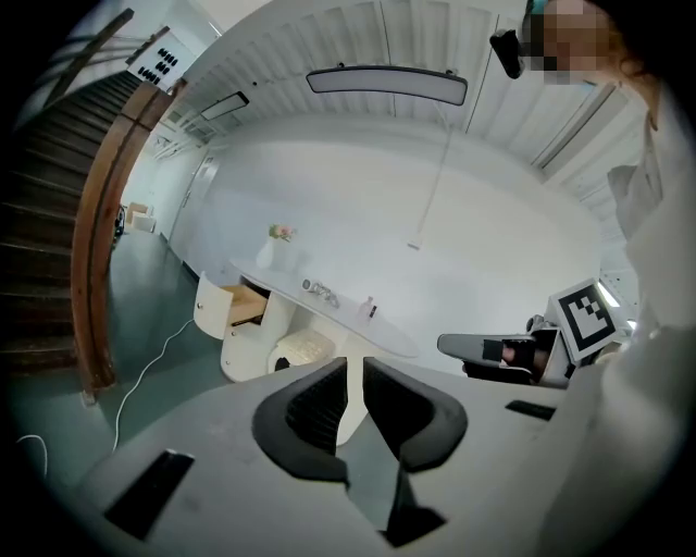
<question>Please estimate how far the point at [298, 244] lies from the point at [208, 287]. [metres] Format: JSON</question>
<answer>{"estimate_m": 0.87}</answer>
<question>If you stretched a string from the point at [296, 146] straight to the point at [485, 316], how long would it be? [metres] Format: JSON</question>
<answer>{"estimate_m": 2.37}</answer>
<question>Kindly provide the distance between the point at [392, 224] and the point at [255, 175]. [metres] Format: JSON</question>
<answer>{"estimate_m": 1.71}</answer>
